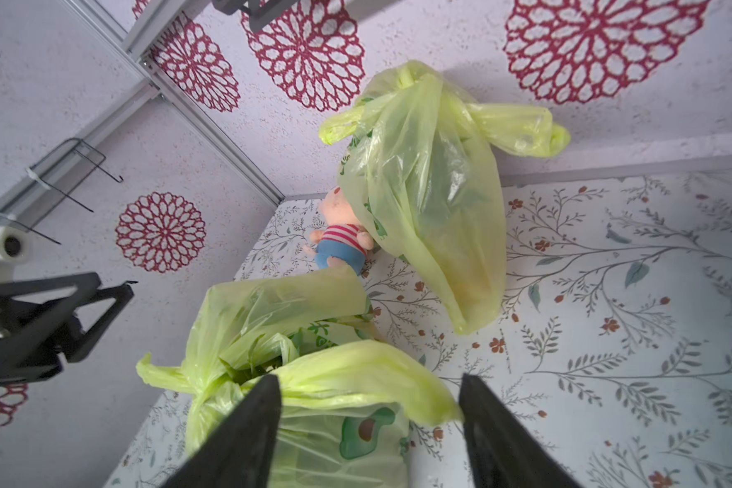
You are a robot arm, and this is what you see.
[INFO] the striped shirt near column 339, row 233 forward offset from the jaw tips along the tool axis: 0.35 m
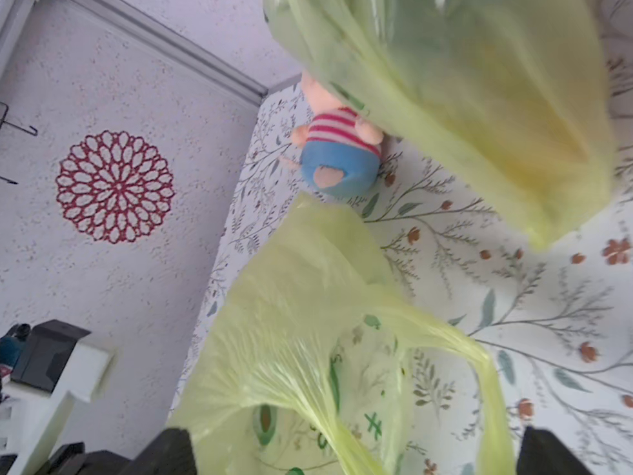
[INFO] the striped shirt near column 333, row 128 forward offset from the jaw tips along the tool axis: 0.36 m
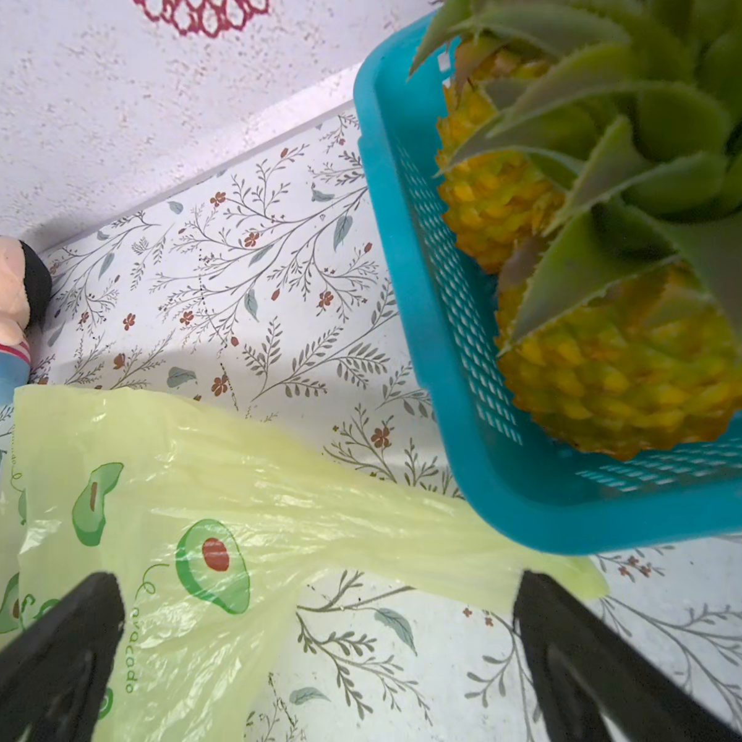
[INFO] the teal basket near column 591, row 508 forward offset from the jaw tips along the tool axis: 0.04 m
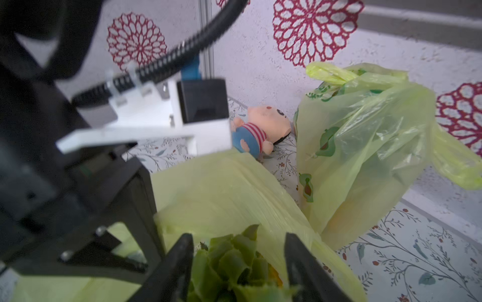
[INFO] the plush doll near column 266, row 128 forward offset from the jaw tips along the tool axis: 0.33 m
